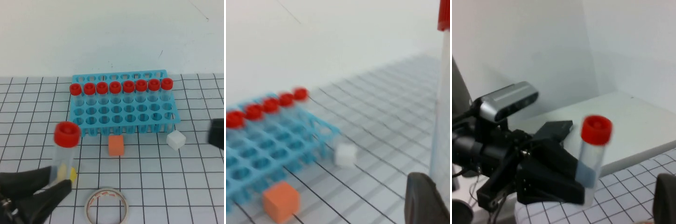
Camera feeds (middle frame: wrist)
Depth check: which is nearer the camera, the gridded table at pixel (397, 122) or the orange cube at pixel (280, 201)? the orange cube
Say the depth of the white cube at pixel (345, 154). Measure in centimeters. around 51.6 centimeters
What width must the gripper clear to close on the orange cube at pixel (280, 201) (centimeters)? around 5.0 centimeters
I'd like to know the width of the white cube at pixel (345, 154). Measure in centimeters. around 4.0 centimeters
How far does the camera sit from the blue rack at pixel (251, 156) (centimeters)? around 46.9 centimeters
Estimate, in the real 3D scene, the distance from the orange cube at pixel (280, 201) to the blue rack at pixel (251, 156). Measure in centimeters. around 10.9 centimeters
